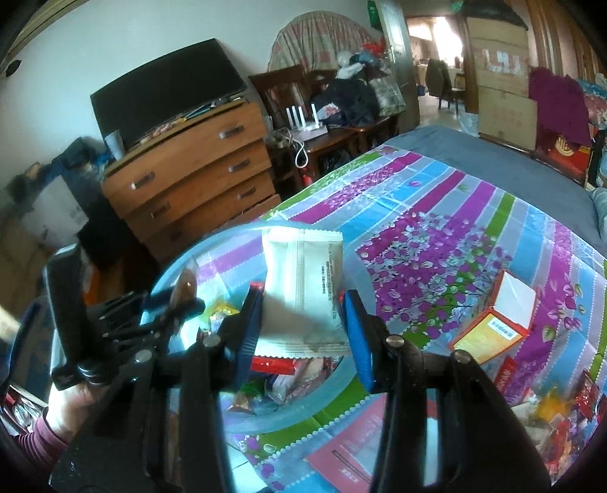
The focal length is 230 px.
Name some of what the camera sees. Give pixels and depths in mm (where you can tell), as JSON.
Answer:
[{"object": "pink booklet", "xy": [353, 447]}, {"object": "white snack packet", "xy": [303, 288], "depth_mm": 123}]

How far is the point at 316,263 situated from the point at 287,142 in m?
1.29

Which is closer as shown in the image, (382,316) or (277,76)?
(382,316)

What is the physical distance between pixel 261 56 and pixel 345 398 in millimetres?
1844

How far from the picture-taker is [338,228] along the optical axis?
0.56 metres

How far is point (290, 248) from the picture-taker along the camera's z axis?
0.442ft

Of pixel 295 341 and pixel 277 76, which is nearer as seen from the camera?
pixel 295 341

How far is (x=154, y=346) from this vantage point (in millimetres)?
141

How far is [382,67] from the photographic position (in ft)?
5.02

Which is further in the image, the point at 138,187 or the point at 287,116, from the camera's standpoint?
the point at 287,116

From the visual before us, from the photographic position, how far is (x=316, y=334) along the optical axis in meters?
0.11

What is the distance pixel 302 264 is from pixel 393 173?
0.69 meters

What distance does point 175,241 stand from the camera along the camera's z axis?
1090mm

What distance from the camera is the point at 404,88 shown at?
1821mm

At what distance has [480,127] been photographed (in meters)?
1.06

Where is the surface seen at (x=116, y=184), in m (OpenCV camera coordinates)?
(-0.752, -0.233, 0.717)

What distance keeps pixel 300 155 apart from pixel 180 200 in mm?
720

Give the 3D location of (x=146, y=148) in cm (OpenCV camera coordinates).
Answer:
(-67.6, -41.2, 80.8)
